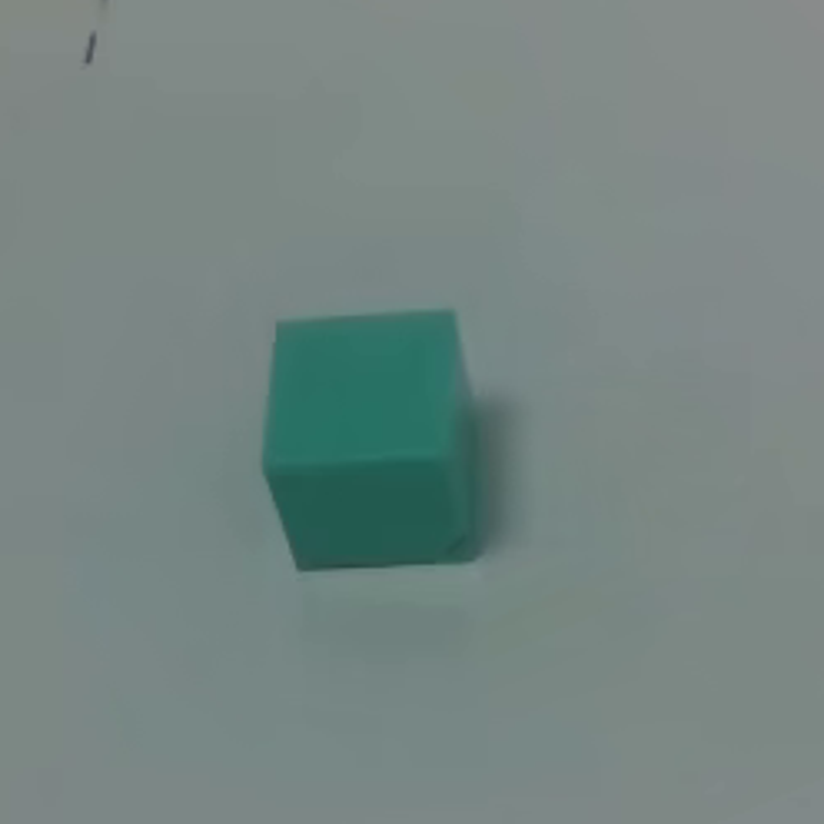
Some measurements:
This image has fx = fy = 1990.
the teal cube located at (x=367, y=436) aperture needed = 4.4 cm
